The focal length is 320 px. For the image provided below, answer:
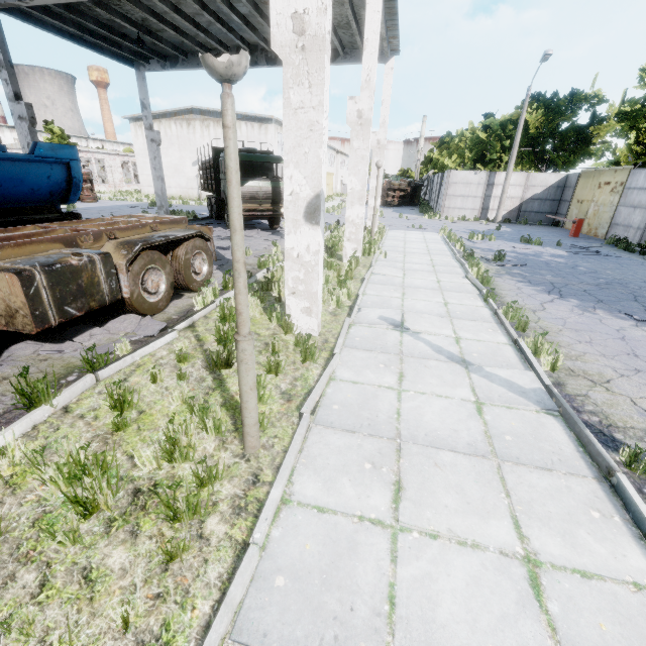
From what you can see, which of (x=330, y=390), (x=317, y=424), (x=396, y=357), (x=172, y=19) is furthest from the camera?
(x=172, y=19)

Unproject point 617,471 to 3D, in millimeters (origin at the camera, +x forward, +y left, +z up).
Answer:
(3102, -2825, -1430)

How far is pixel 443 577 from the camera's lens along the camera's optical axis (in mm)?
2340

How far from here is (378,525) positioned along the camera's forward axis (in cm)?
268

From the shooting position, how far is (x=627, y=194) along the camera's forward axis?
17516mm

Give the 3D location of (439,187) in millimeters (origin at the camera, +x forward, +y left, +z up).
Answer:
(31406, -11336, 13200)

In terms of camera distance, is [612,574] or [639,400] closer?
[612,574]

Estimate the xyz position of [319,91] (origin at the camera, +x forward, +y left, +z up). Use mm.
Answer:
(4402, 48, 3157)

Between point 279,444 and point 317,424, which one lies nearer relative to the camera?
point 279,444

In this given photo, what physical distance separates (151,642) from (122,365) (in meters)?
3.55

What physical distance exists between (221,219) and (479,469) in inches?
822

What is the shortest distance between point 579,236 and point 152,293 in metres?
23.9

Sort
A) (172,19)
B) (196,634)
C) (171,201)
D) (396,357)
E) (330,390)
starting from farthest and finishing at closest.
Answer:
(171,201)
(172,19)
(396,357)
(330,390)
(196,634)

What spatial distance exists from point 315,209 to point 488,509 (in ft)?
14.2

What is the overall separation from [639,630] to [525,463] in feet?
4.43

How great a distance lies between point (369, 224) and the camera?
17.4m

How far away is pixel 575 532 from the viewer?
2686 mm

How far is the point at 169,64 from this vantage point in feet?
54.5

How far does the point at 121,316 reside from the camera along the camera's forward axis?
6230 mm

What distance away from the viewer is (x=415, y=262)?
11.7 meters

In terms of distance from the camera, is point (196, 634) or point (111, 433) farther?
point (111, 433)

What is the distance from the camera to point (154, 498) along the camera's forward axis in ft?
9.31

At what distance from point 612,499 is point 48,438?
18.4ft
